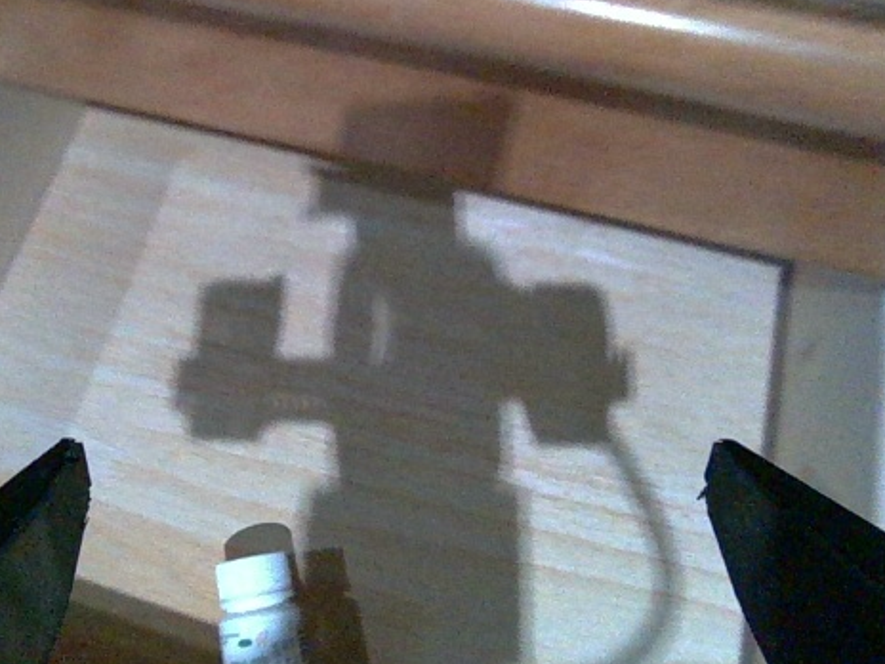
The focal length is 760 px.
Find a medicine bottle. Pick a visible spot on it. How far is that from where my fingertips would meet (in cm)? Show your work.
Where the fingertips would meet: at (390, 469), depth ≈ 10.0 cm
Medicine bottle: at (264, 655), depth ≈ 25.9 cm
Ahead = object depth − fingertip depth = 25.9 − 10.0 = 15.9 cm
Right of the fingertips ≈ -3.1 cm
Down from the fingertips ≈ 9.9 cm
Distance = √(ahead² + right² + down²) = √(15.9² + (-3.1)² + 9.9²) = 19.0 cm
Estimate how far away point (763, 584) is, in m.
0.089
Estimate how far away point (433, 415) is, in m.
0.309
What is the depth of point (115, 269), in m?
0.343
